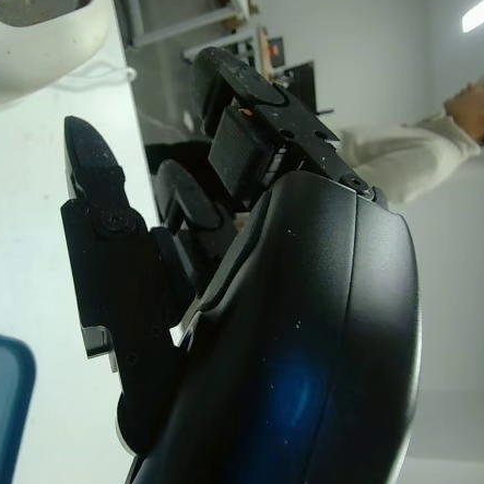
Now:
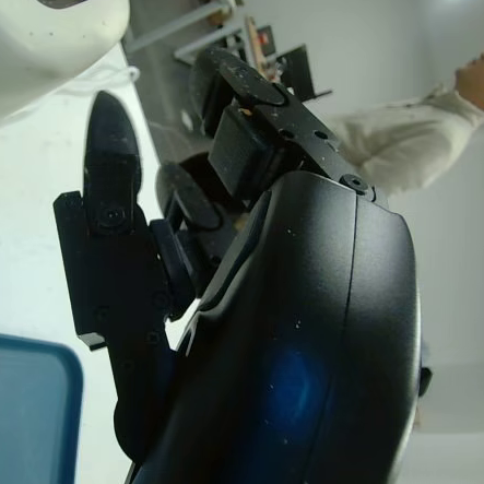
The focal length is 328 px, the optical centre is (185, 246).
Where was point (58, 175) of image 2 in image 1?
[36, 169]
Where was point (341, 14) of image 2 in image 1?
[351, 36]
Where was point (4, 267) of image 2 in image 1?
out of view
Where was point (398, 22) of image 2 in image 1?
[405, 51]
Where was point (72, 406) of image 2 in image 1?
[21, 401]
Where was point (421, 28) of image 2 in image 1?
[426, 60]
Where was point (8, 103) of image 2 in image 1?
out of view
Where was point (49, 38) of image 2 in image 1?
[5, 57]
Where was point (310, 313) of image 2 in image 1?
on the gripper
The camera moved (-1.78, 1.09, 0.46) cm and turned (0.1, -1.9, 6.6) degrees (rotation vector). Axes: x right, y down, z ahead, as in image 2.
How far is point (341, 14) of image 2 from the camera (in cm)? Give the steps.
Match in image 1: (351, 36)
Lens distortion: small
Corrected for the turn = (351, 36) rotated by (-0.1, 1.9, -6.6) degrees = (339, 15)
Disparity in x = 339 − 341 = -2 px, too small to triangulate
Depth ≈ 310.6 cm
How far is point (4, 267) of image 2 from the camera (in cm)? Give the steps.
Match in image 1: out of view, so can't triangulate
Depth ≈ 24.9 cm
